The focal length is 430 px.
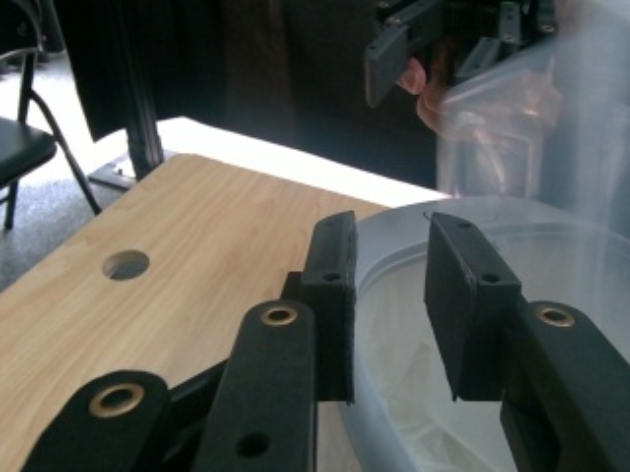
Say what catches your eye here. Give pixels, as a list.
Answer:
- clear plastic bag (567, 244)

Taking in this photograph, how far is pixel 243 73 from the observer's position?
1489 millimetres

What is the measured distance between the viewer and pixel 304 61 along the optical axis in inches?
54.43

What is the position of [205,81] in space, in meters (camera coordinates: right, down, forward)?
(-0.387, -0.552, 1.556)

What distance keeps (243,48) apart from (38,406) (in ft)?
4.279

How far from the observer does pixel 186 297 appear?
47.8 centimetres

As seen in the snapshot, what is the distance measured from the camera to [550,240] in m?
0.187

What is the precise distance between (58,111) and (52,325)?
6.030ft

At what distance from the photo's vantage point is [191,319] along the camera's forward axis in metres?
0.457

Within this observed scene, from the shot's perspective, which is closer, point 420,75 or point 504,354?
point 504,354

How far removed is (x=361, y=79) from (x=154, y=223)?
0.977 metres

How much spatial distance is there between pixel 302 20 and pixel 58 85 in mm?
1453

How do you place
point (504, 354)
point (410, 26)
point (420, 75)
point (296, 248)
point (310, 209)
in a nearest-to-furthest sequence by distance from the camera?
point (504, 354), point (410, 26), point (420, 75), point (296, 248), point (310, 209)

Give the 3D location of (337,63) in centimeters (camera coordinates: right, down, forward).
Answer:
(7.3, -54.4, 134.4)

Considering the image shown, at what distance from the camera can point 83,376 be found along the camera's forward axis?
0.400 m

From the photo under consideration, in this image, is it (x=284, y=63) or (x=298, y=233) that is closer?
(x=298, y=233)

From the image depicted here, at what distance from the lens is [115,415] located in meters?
0.054

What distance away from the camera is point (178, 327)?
44.8 centimetres
